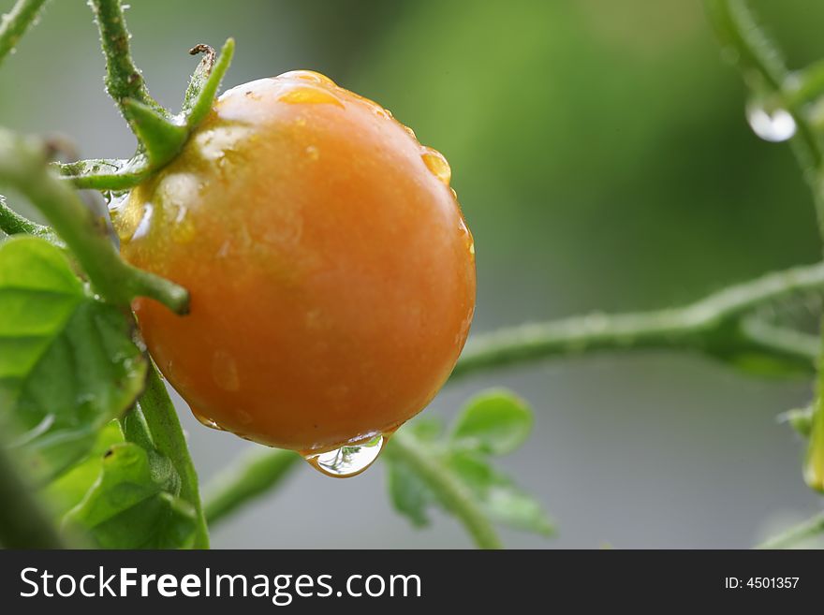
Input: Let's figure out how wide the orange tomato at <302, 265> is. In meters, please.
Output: 0.027m
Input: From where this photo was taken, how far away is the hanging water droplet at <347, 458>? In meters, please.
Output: 0.124m
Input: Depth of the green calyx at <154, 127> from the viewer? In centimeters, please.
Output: 10.7cm
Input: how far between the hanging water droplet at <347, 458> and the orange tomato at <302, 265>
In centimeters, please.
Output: 2.6cm
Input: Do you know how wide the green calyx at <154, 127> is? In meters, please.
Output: 0.015m
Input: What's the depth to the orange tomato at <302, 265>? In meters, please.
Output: 0.103m
